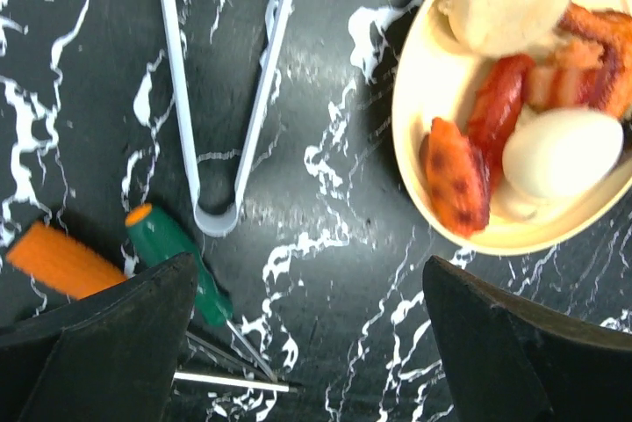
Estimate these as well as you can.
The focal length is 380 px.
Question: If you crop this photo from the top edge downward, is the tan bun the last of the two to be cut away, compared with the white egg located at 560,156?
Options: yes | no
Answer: no

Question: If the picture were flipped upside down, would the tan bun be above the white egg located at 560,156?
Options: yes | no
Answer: no

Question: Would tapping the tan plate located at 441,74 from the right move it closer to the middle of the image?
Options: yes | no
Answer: yes

